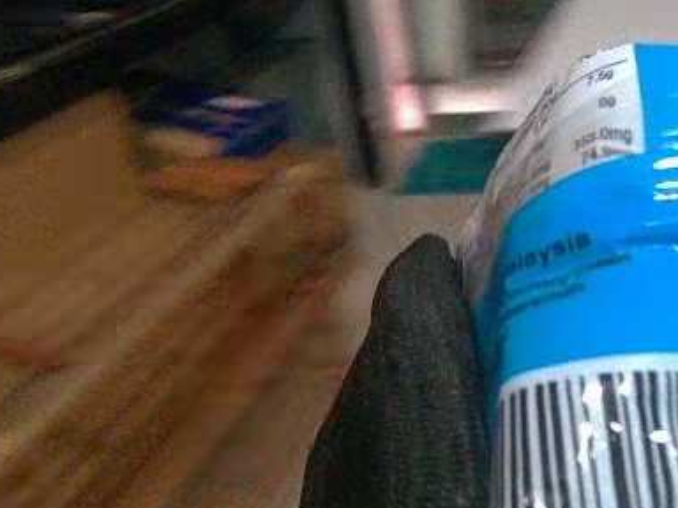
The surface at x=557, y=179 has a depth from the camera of 0.07 m.
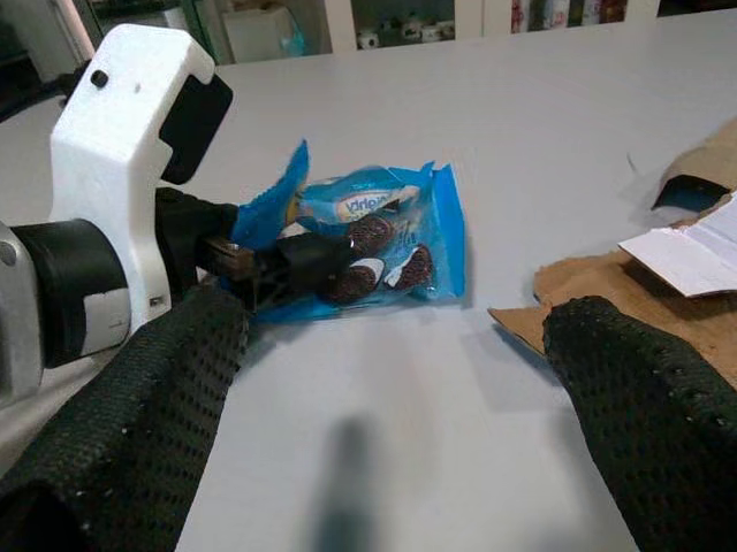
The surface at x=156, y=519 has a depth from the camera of 0.06 m.
